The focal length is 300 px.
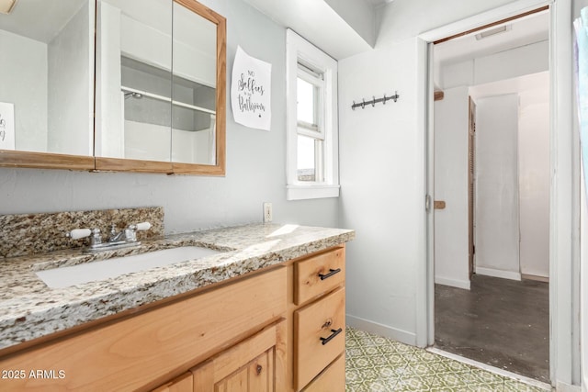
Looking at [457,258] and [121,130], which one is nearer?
[121,130]

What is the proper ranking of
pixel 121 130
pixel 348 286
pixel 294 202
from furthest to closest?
1. pixel 348 286
2. pixel 294 202
3. pixel 121 130

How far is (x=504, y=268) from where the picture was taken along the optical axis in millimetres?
3541

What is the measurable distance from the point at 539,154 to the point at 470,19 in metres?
2.42

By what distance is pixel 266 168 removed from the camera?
1.82m

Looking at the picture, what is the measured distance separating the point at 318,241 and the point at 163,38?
1.04 metres

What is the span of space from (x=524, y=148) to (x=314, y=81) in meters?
2.85

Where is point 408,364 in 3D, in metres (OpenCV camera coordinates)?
(0.70, 1.03, 1.85)

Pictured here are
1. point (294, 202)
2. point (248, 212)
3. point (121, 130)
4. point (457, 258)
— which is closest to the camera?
point (121, 130)

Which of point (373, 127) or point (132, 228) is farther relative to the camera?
point (373, 127)

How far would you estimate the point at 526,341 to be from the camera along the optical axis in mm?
2119

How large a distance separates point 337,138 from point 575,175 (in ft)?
4.77

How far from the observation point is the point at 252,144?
1.72 meters

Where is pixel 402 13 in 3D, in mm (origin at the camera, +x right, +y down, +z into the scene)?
(757, -1272, 2115)

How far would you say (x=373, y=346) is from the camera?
2.08 m

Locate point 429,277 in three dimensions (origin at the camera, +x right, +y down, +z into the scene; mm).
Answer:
(939, 567, 2107)

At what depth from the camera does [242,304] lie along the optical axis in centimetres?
86

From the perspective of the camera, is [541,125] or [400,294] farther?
[541,125]

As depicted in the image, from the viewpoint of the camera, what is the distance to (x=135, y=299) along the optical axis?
24.3 inches

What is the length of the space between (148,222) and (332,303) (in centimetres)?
82

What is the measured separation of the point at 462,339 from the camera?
85.4 inches

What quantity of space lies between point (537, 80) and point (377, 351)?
123 inches

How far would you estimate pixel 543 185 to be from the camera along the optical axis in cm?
344
